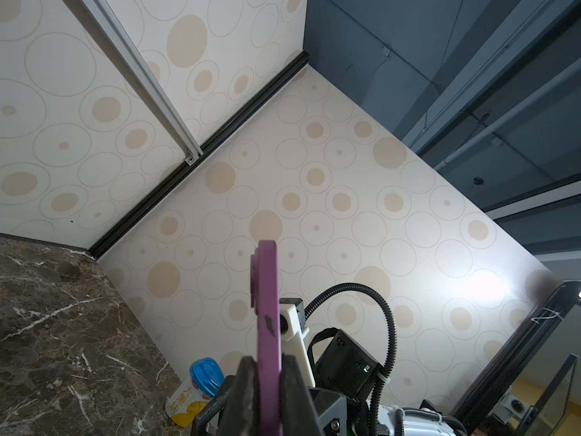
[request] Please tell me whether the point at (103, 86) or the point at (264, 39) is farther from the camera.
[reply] point at (264, 39)
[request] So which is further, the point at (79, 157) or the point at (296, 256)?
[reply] point at (296, 256)
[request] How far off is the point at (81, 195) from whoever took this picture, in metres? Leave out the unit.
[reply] 0.603
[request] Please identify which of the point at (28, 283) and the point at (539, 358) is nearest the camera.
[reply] point at (28, 283)
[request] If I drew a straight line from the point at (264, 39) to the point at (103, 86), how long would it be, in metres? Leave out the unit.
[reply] 0.447
